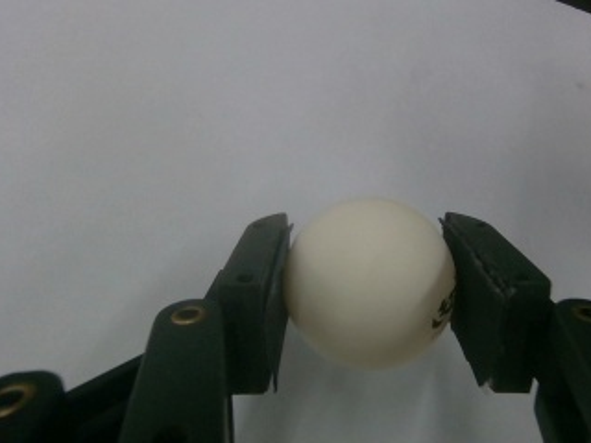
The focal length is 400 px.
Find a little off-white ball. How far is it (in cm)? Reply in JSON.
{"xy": [368, 274], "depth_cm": 7.0}
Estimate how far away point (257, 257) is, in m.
0.07
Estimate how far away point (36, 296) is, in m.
0.12
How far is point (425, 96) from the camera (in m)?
0.19
